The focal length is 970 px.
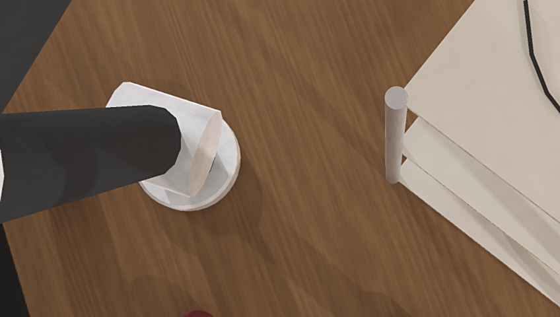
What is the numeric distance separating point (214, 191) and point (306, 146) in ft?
0.424

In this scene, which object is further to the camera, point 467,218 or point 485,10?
point 467,218

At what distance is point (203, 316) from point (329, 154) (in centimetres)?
25.1

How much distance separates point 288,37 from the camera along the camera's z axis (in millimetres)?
1228

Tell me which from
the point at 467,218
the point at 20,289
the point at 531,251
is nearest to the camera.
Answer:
the point at 531,251

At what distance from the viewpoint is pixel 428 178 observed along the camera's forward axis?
3.864 ft

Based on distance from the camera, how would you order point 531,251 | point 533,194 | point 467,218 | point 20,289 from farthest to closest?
point 20,289 → point 467,218 → point 531,251 → point 533,194

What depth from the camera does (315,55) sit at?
1221mm

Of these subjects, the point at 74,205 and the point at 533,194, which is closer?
the point at 533,194

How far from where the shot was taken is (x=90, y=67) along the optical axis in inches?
49.29

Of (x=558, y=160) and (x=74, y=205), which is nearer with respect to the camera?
(x=558, y=160)

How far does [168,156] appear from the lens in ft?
3.178

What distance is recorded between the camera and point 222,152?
1.181m

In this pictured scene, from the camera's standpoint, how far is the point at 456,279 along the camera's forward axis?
116.4cm

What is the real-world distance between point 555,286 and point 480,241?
101 millimetres

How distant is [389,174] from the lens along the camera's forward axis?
110.4 centimetres

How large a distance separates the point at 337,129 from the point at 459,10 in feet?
0.704

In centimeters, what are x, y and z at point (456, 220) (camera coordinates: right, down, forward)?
(21.4, 7.5, 116.7)

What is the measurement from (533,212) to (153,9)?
578 mm

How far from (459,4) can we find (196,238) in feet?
1.447

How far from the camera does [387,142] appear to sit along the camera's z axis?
0.881 metres

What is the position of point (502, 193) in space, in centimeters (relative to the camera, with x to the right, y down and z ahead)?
(21.5, 3.3, 93.0)

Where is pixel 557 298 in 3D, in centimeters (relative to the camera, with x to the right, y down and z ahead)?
(32.8, 16.5, 114.2)
